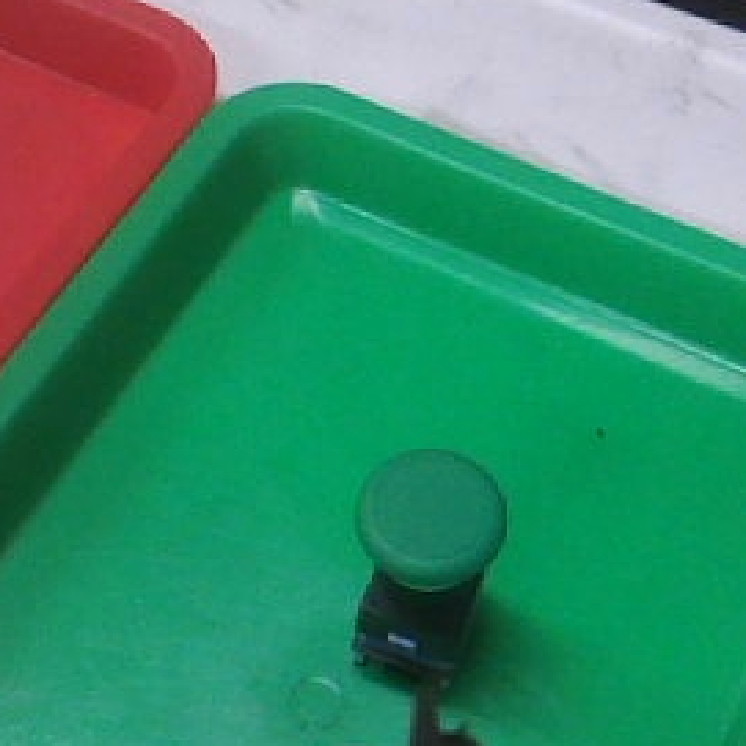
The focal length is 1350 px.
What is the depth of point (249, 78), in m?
0.514
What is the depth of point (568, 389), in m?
0.444
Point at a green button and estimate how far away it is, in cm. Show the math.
Pixel: (428, 507)
Edges: (359, 520), (505, 520)
Size in the image = 505 - 359 = 146 px
Real size: about 3.6 cm
Depth = focal length * real size / size in the image = 1350 * 3.6 / 146 = 33.3 cm
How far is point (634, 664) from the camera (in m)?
0.395
